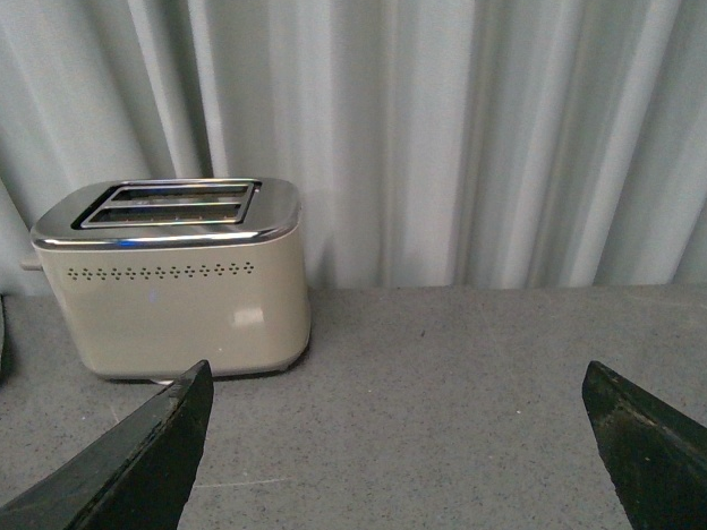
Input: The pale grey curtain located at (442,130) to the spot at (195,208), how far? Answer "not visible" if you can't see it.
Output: around 301 mm
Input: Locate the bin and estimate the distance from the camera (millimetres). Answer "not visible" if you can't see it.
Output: not visible
